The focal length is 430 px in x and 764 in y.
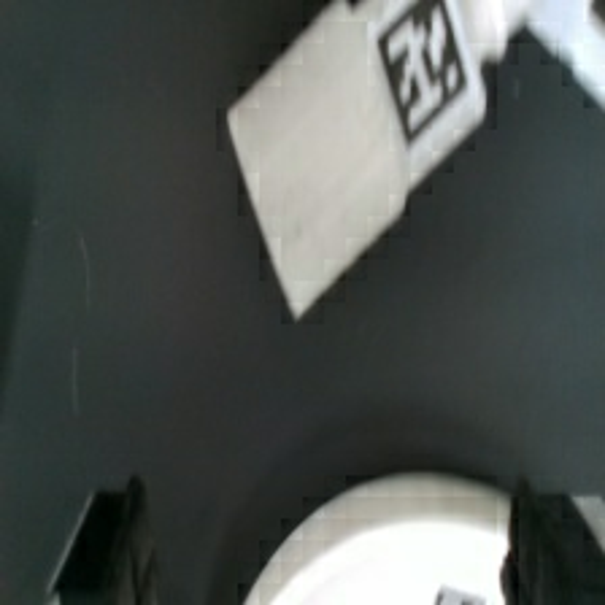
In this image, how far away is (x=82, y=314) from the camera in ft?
0.580

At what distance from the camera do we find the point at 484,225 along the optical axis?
6.30 inches

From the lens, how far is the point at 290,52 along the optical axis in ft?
0.411

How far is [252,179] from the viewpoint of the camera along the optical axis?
118 millimetres

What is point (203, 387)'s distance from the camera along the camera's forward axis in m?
0.179

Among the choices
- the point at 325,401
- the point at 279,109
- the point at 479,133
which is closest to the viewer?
the point at 279,109

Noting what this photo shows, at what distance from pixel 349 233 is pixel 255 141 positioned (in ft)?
0.100

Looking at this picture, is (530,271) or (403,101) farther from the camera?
(530,271)

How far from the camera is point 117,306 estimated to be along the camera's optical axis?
175 millimetres

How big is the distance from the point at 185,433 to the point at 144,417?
18mm

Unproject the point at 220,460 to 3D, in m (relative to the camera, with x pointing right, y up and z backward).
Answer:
(-0.037, -0.039, -0.183)

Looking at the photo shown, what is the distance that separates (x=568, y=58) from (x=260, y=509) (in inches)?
6.03

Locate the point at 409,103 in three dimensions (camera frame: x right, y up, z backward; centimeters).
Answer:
(2.9, 3.1, -12.0)

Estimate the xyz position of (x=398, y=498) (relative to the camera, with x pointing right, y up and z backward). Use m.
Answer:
(0.037, -0.045, -0.171)

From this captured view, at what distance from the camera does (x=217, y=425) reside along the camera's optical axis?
0.181 metres

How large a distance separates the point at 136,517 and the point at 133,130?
0.351 feet

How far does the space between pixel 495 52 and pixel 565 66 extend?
4.0 centimetres

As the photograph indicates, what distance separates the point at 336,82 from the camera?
116 millimetres

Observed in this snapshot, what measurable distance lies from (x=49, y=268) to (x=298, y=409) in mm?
107

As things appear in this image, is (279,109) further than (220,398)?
No

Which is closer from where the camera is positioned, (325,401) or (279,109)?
(279,109)

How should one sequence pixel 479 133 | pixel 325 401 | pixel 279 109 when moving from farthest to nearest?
pixel 325 401, pixel 479 133, pixel 279 109

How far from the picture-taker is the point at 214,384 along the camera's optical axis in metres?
0.178
